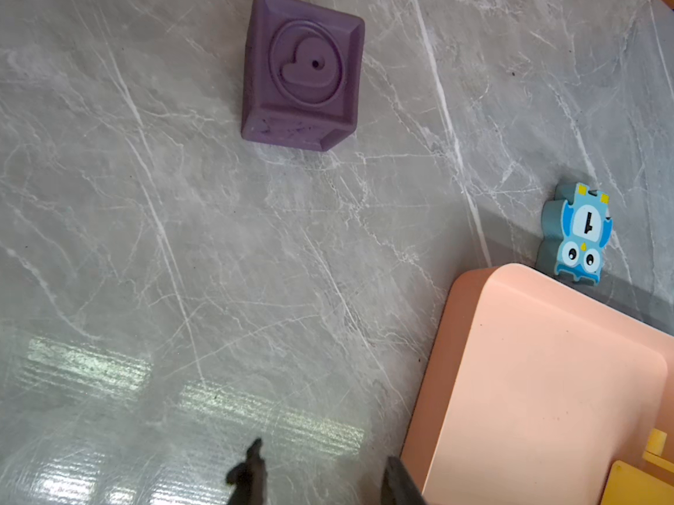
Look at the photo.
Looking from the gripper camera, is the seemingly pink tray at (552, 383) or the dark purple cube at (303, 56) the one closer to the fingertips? the dark purple cube
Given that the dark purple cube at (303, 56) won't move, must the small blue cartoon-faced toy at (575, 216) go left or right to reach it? left
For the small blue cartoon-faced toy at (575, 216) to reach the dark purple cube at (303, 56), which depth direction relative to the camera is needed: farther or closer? closer
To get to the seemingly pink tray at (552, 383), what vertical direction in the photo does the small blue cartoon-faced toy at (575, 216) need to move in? down
